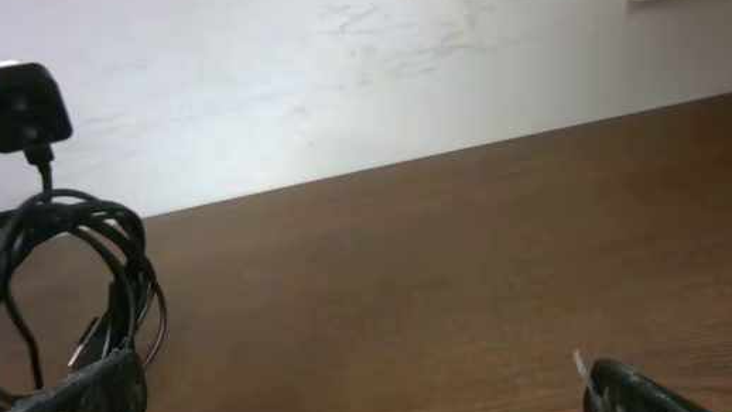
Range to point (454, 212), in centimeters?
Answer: About 48.8 centimeters.
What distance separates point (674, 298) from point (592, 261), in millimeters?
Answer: About 65 millimeters.
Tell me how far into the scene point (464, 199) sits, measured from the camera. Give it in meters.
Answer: About 0.508 meters.
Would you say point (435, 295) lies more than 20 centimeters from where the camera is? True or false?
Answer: True.
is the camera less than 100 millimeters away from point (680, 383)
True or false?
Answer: False.
